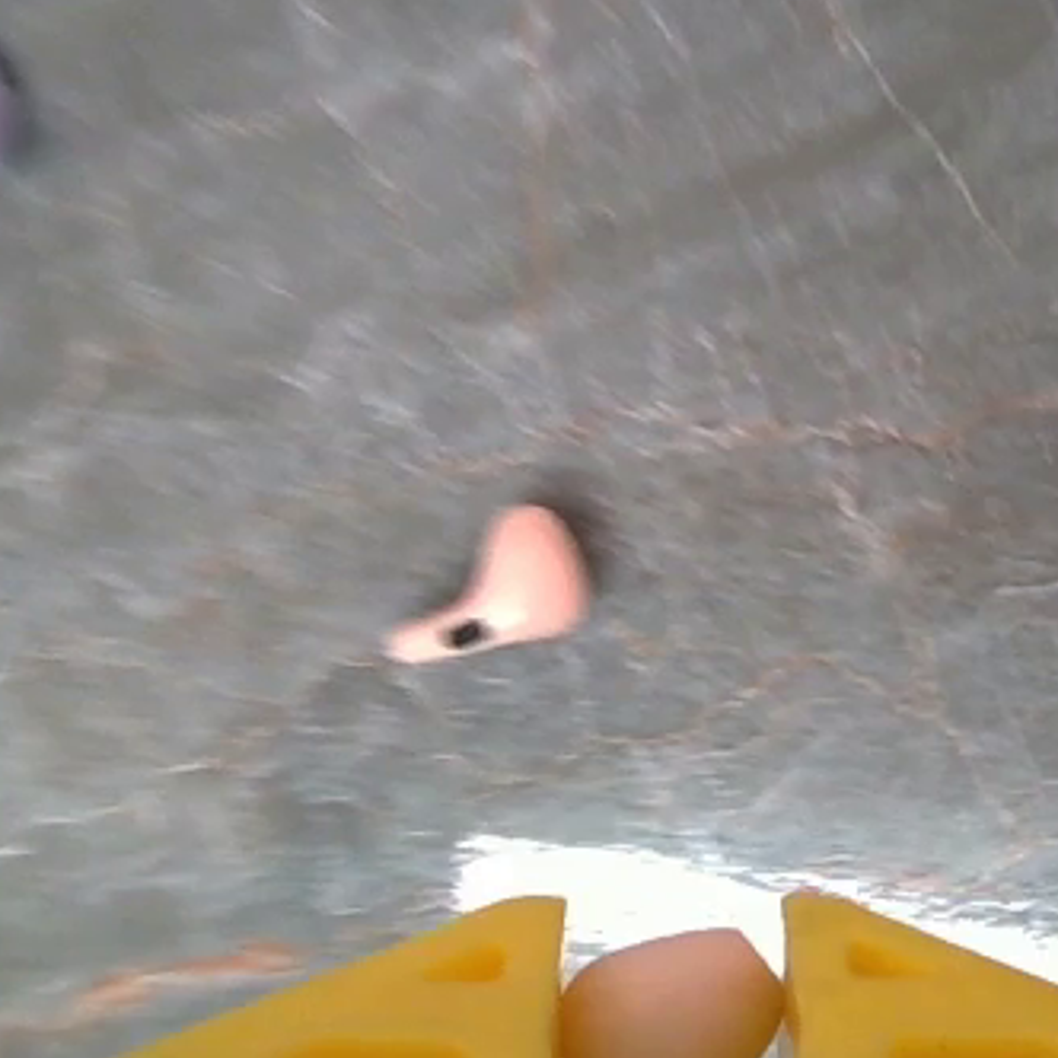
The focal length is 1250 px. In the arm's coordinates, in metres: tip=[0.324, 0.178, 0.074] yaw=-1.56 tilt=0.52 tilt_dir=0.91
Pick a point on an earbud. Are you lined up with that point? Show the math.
Earbud: pixel (667, 1011)
Spot straight below the gripper: (683, 955)
Error right in the image ≈ 0.002 m
Error up in the image ≈ 0.001 m
Image right, in the arm's axes = (cos(yaw), sin(yaw)) = (cos(-1.56), sin(-1.56)) = (0.011, -1.000)
Image up, in the arm's axes = (-sin(yaw), cos(yaw)) = (1.000, 0.011)
Move = error right × image right + error up × image up = 0.002 × (0.011, -1.000) + 0.001 × (1.000, 0.011) = (0.001, -0.002) m
New position = tip + move = (0.324, 0.178) + (0.001, -0.002) = (0.325, 0.176) m
Distance to move = √(0.001² + (-0.002)²) = 0.002 m
Lined up (within 0.02 m)? 0.002 < 0.02, so yes
